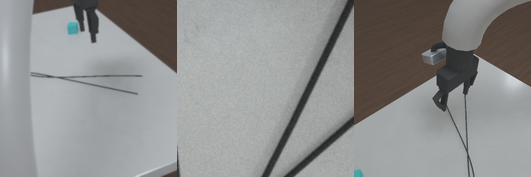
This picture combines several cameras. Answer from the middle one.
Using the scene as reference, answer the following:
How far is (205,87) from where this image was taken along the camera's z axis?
242 mm

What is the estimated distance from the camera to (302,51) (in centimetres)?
23.5

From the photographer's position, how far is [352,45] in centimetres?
23.3

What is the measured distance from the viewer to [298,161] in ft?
0.836
